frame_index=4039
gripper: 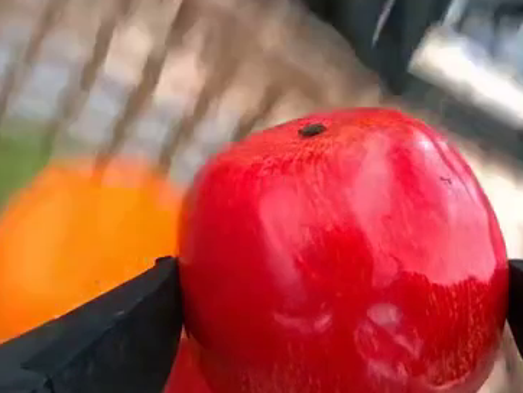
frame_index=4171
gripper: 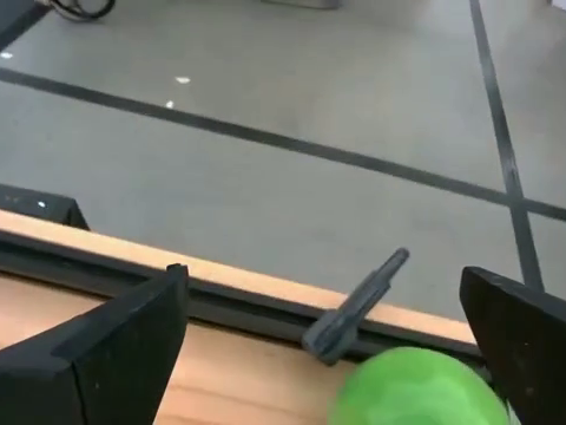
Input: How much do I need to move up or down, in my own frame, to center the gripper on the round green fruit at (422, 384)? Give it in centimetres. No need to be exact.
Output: down by 7 cm
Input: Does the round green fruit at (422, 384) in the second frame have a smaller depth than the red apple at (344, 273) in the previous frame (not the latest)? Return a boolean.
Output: false
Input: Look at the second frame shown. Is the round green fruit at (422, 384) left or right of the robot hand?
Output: right
